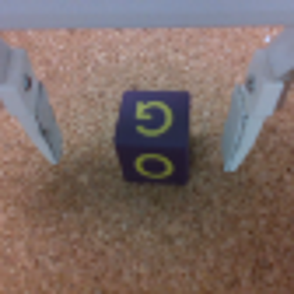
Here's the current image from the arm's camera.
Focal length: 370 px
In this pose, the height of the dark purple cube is 3.5 cm.
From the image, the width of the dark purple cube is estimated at 3.2 cm.
